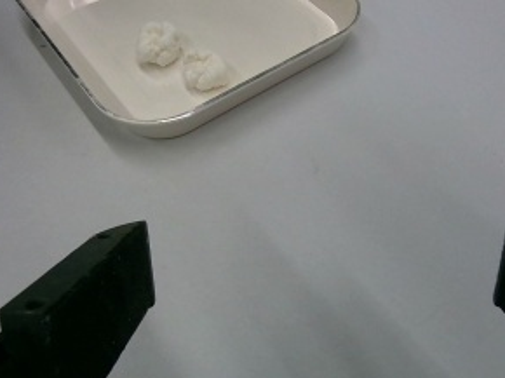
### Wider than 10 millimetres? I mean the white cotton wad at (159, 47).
Yes

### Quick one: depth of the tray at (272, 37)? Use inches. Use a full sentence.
Looking through the camera, the tray at (272, 37) is about 8.3 inches away.

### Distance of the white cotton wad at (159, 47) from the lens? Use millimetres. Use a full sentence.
The white cotton wad at (159, 47) lies at roughly 187 millimetres from the camera.

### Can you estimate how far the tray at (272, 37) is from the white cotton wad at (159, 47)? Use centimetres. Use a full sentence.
distance from the white cotton wad at (159, 47) to the tray at (272, 37) is roughly 6.3 centimetres

